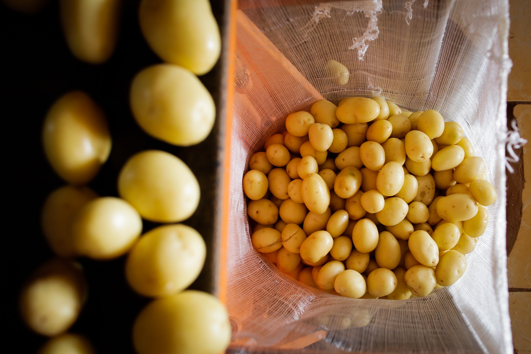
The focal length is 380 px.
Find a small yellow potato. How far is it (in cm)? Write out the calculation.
Location: (76, 137)
Edge pixels: (73, 92), (79, 183)
Span in pixels = sqrt((79 - 73)**2 + (183 - 92)**2) = 91 px
Real span ~ 7.6 cm
Depth = focal length * real span / span in pixels = 380 * 7.6 / 91 = 31.7 cm
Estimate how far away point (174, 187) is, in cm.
31.8
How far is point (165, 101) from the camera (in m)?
0.32
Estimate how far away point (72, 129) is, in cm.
30.8
